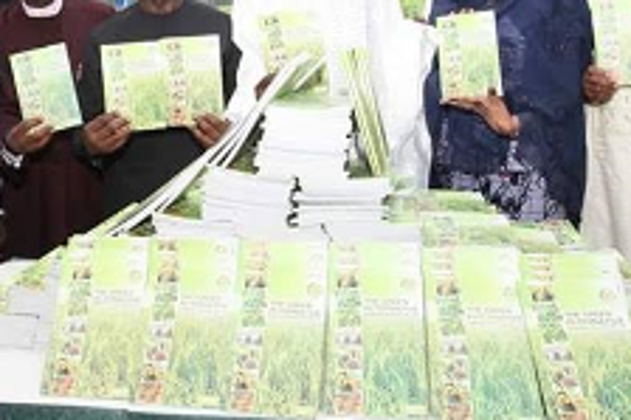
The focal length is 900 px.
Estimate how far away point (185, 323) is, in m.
1.595
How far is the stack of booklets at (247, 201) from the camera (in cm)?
180.5
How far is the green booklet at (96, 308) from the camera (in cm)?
162.8
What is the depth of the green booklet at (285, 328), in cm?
156.0
